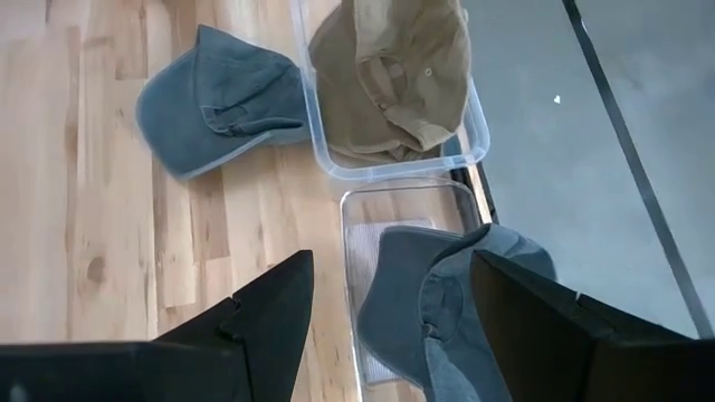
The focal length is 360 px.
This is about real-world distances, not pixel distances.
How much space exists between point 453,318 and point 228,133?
0.37 metres

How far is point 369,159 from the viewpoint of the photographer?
1.524 feet

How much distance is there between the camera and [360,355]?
44.8 centimetres

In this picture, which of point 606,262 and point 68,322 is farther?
point 606,262

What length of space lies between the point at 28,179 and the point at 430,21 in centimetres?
51.9

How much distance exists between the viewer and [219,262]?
0.45 m

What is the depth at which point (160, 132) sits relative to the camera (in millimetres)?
480

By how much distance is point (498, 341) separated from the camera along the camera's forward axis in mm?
89

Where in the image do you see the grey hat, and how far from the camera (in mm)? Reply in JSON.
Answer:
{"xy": [448, 302], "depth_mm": 412}

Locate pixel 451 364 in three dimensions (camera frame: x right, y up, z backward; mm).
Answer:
(89, -163, -361)

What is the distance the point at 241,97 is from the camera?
51.4 centimetres

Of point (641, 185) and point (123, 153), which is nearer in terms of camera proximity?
point (123, 153)

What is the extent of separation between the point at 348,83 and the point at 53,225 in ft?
1.32

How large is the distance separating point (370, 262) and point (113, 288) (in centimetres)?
31.3

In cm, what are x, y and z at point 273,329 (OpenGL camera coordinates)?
(-1.7, -2.5, -7.0)

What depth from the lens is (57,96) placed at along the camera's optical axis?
483 millimetres

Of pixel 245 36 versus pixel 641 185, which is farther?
pixel 641 185

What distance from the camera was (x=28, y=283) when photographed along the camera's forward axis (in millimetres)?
414
